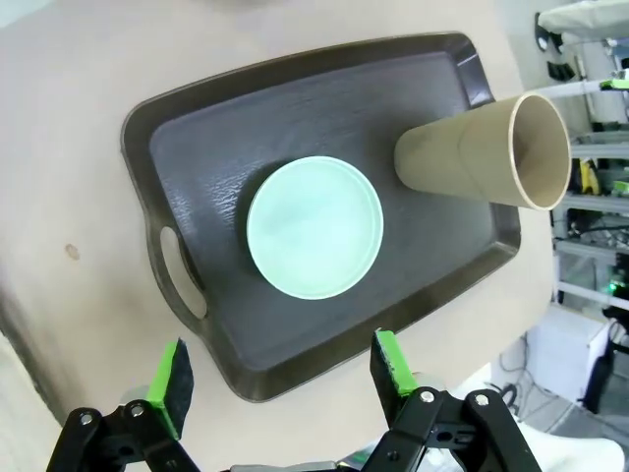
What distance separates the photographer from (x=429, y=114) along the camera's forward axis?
358mm

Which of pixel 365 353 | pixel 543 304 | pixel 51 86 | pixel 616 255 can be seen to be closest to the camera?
pixel 51 86

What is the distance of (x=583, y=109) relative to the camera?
184.4 cm

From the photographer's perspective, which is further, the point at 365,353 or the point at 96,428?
the point at 365,353

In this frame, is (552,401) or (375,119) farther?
(552,401)

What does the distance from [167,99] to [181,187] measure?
0.246 ft

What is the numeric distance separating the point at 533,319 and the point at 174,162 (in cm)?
55.1

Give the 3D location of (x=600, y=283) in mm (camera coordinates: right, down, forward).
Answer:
(2288, 313, 2097)

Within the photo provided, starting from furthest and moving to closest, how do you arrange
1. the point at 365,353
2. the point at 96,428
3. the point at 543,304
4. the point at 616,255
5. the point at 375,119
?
the point at 616,255 → the point at 543,304 → the point at 365,353 → the point at 375,119 → the point at 96,428

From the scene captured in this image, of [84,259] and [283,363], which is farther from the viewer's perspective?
[283,363]

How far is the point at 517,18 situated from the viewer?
154.5cm

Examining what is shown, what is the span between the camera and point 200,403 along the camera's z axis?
1.064 ft

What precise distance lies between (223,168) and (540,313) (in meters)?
0.53

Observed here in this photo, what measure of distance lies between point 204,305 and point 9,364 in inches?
8.41

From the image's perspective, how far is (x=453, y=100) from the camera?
365mm

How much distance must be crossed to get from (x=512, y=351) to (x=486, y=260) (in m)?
1.89

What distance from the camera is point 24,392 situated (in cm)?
24.9

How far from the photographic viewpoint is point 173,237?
0.29 m

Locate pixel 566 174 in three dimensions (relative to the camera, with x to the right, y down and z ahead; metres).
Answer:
(0.205, -0.054, 0.226)

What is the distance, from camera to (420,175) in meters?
0.32

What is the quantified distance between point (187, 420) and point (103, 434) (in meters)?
0.28

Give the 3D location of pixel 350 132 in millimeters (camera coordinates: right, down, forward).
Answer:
(42, -107, 331)

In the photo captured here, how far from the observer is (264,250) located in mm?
270
